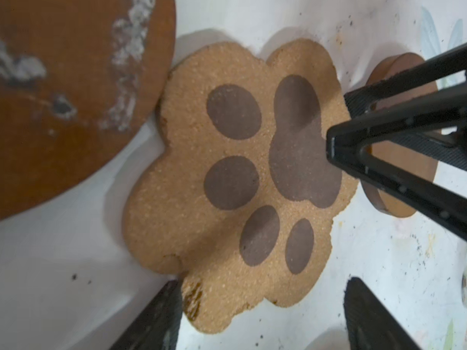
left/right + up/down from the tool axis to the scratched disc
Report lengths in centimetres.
5.3 cm to the left, 8.7 cm up
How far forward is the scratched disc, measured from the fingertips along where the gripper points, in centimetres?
0.9 cm
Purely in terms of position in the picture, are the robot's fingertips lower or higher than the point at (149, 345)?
higher
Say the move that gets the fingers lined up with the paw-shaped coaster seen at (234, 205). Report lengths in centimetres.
1.1 cm to the left, 2.1 cm up
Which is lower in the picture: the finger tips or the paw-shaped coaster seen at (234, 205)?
the finger tips
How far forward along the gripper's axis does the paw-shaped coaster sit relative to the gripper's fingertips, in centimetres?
2.3 cm
